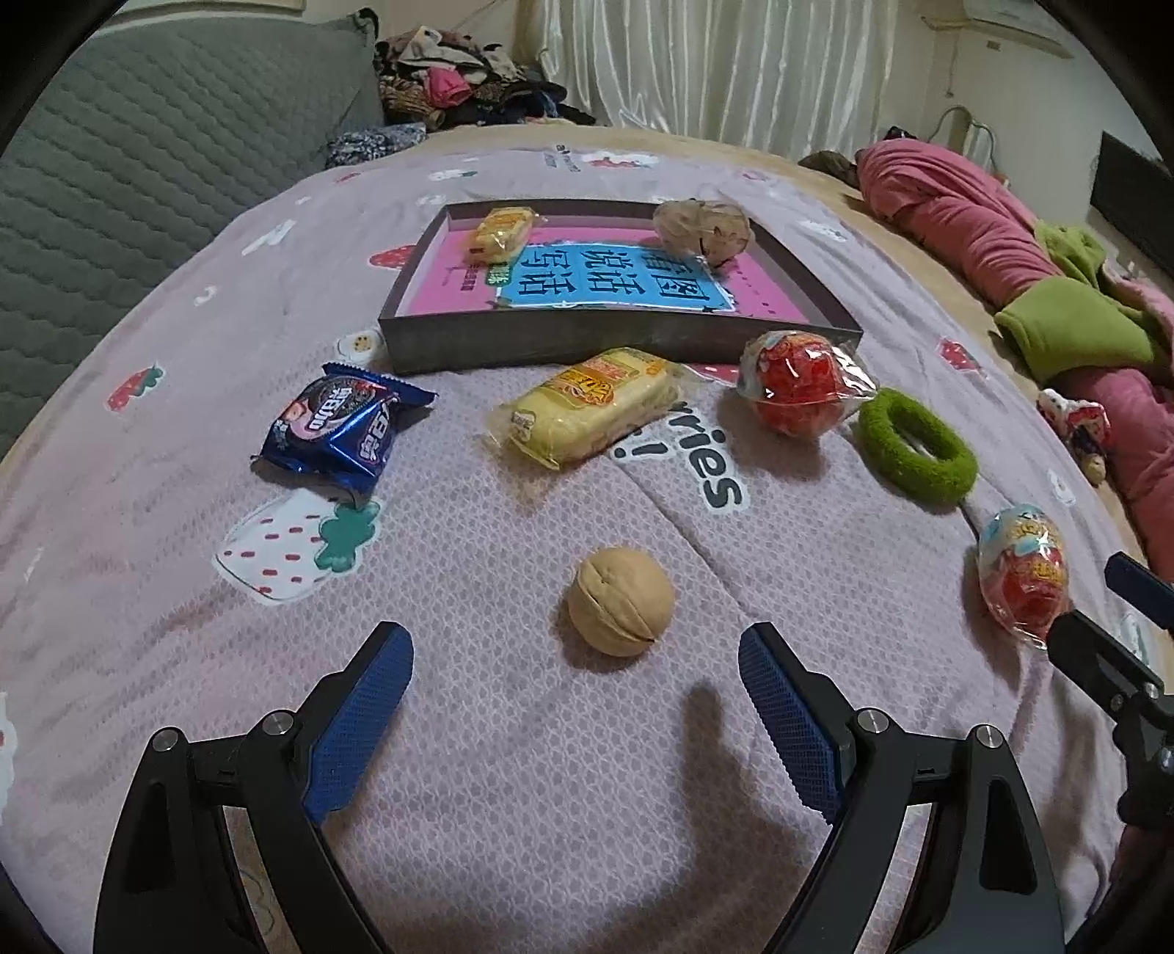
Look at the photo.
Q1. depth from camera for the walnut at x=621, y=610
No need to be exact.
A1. 13 centimeters

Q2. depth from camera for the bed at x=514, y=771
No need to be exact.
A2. 11 centimeters

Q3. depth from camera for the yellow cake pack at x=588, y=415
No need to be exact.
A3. 18 centimeters

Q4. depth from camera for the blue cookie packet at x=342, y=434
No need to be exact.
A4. 17 centimeters

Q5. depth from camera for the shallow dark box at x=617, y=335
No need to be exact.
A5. 24 centimeters

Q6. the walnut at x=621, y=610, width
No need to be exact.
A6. 3 centimeters

